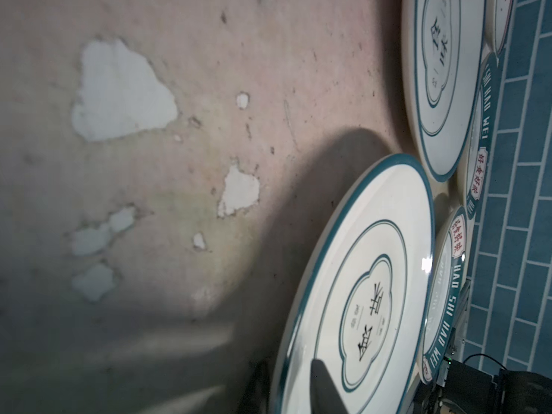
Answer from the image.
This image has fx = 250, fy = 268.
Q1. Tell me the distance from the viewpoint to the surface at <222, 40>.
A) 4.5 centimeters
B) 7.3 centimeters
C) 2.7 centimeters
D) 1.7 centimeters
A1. B

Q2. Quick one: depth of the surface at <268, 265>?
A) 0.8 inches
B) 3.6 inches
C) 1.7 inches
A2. B

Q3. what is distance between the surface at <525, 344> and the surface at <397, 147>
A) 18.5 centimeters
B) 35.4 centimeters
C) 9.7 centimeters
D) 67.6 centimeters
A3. D

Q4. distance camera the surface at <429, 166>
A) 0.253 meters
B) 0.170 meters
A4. B

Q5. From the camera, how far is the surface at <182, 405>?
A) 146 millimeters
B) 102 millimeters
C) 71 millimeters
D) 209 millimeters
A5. C

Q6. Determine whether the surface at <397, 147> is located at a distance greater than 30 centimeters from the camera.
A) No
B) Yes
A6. A

